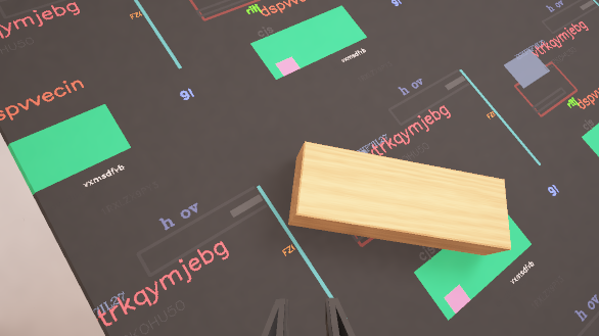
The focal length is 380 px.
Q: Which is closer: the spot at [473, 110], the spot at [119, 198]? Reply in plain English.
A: In the depth comparison of the spot at [473, 110] and the spot at [119, 198], the closer one is the spot at [119, 198].
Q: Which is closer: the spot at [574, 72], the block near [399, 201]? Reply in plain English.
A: In the depth comparison of the spot at [574, 72] and the block near [399, 201], the closer one is the block near [399, 201].
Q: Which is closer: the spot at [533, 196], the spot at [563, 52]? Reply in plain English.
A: In the depth comparison of the spot at [533, 196] and the spot at [563, 52], the closer one is the spot at [533, 196].
